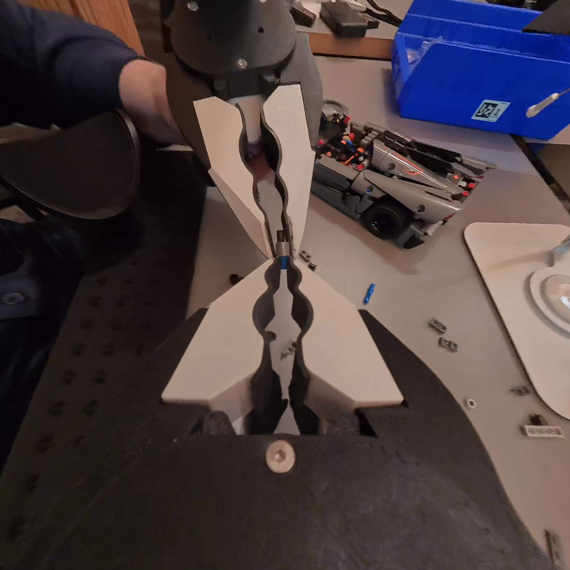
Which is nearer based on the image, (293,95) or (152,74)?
(293,95)

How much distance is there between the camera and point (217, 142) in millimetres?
144

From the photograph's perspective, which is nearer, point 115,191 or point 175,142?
point 115,191

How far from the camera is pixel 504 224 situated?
329mm

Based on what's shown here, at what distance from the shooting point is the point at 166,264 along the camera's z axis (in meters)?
0.243

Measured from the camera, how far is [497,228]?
0.325m

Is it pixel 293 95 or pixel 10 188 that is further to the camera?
pixel 10 188

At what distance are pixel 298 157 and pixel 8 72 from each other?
1.021 ft

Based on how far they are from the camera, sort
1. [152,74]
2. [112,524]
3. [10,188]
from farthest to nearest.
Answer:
1. [152,74]
2. [10,188]
3. [112,524]

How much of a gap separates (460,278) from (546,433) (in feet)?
0.505

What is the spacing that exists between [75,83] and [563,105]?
2.137 ft

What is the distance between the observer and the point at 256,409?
201mm

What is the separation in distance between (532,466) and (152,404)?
0.298 m

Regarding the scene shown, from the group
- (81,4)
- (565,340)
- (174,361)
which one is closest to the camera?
(174,361)

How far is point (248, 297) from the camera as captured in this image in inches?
3.94

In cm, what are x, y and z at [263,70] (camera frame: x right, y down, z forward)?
(-1.3, -12.6, 14.6)

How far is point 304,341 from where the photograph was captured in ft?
0.264

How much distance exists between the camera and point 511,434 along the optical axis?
215 millimetres

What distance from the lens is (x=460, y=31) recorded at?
468 mm

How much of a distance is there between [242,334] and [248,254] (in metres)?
0.206

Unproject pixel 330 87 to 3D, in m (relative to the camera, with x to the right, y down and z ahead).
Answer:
(0.084, -0.371, 0.469)

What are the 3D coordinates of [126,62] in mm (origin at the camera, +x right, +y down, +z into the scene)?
(-149, -208, 231)

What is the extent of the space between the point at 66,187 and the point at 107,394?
168 millimetres
